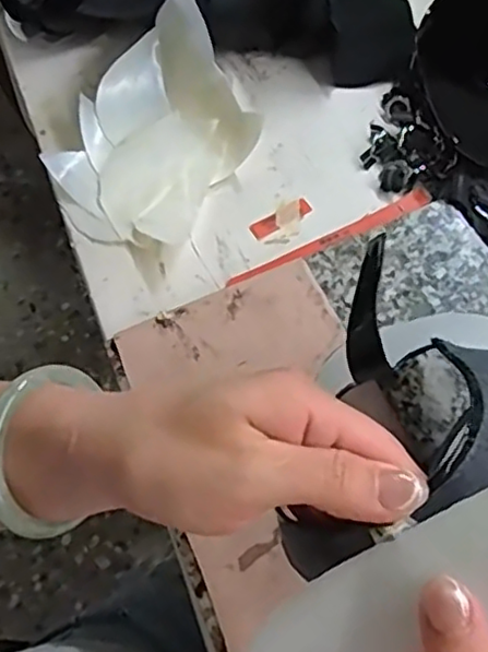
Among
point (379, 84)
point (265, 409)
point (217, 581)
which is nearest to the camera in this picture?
point (265, 409)

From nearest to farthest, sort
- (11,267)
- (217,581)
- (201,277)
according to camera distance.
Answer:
1. (217,581)
2. (201,277)
3. (11,267)

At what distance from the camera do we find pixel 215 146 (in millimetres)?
584

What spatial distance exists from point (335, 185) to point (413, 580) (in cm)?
38.4

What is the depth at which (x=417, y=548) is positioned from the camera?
9.50 inches

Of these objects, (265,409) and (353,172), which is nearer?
(265,409)

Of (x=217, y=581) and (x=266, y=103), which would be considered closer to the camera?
(x=217, y=581)

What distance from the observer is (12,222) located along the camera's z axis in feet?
4.771

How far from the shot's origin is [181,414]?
0.242 meters

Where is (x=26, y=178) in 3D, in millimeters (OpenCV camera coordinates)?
(-486, -331, 1555)

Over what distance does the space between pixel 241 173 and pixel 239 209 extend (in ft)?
0.113

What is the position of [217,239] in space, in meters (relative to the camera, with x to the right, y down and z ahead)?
(-0.021, -0.070, 0.556)

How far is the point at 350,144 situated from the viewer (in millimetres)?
584

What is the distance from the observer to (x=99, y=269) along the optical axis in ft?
1.820

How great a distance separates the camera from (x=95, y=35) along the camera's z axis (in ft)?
2.270

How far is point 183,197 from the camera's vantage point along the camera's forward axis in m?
0.570

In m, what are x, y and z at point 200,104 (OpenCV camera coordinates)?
(-0.039, -0.196, 0.600)

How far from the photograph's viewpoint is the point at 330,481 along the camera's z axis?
0.232 m

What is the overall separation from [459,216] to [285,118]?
0.189 metres

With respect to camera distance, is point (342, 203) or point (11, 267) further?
point (11, 267)

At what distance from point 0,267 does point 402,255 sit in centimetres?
114.7

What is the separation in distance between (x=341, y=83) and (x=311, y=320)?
0.268m

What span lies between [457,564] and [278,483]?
0.066 m
